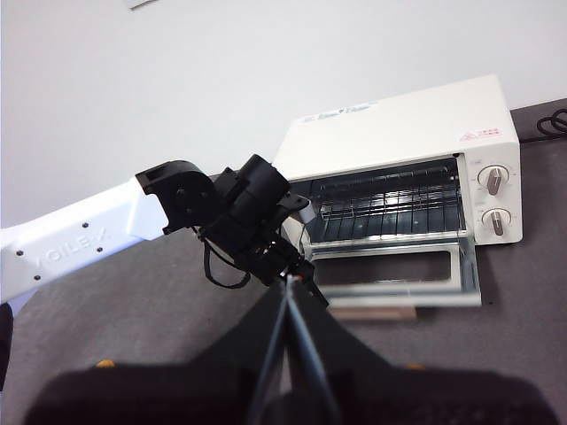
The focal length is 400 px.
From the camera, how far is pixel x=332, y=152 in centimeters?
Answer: 61.6cm, roughly.
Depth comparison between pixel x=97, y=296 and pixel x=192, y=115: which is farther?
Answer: Pixel x=192, y=115, by depth.
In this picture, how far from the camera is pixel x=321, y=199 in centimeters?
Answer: 77.9cm.
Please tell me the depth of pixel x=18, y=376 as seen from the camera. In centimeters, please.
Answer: 77.2cm from the camera.
